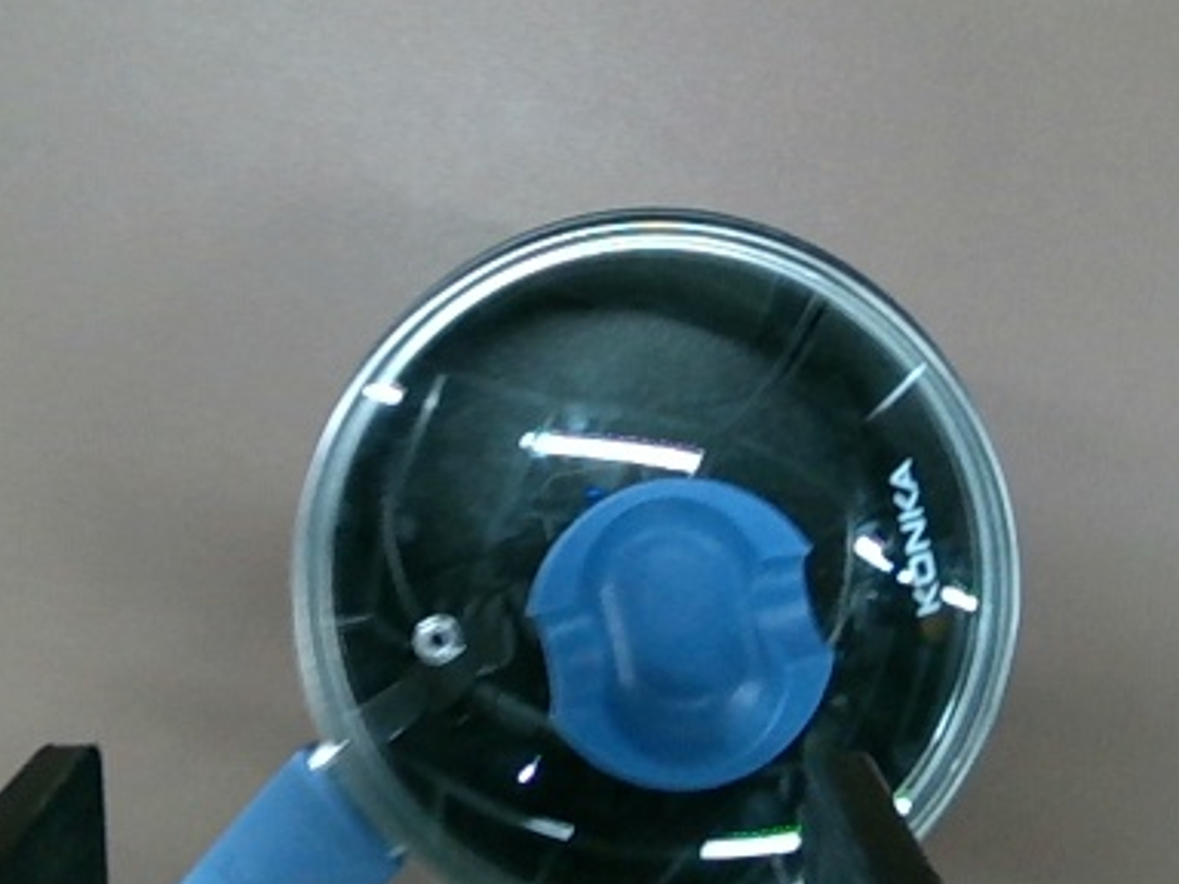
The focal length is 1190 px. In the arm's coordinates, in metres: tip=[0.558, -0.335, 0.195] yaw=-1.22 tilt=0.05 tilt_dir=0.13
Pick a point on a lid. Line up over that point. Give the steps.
Lid: pixel (658, 495)
Spot straight below the gripper: (486, 575)
Gap right in the picture ≈ 0.035 m
Gap up in the picture ≈ 0.026 m
Picture right, in the arm's axes = (cos(yaw), sin(yaw)) = (cos(-1.22), sin(-1.22)) = (0.344, -0.939)
Picture up, in the arm's axes = (-sin(yaw), cos(yaw)) = (0.939, 0.344)
Move = gap right · picture right + gap up · picture up = 0.035 · (0.344, -0.939) + 0.026 · (0.939, 0.344) = (0.036, -0.024) m
Goal = tip + move = (0.558, -0.335) + (0.036, -0.024) = (0.594, -0.359) m
Length of the move = √(0.036² + (-0.024)²) = 0.043 m
Lined up already (within 0.02 m)? 0.043 ≥ 0.02, so no
